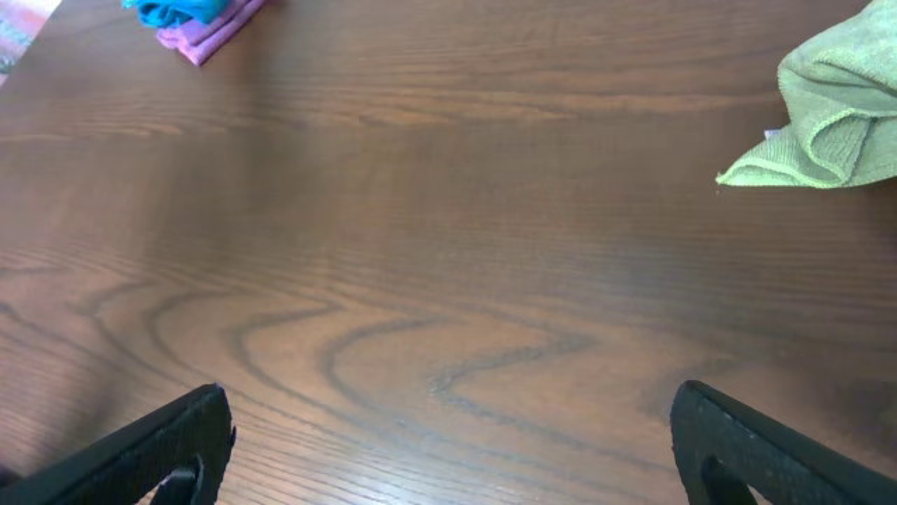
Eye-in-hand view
The distance separating the cloth at pixel 833,149 from the fingertips is 0.308 metres.
